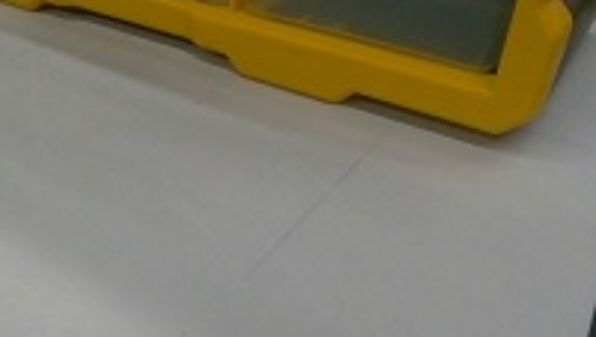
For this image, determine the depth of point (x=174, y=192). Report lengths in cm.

I'd say 22.9 centimeters.

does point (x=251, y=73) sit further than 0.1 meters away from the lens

Yes.

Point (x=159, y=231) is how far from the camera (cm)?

Approximately 21.1 centimeters.

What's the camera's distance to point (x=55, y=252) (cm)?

Around 19.9 centimeters.

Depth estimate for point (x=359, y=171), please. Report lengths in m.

0.246 meters, roughly.

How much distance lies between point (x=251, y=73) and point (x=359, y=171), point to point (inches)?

Around 3.2 inches.

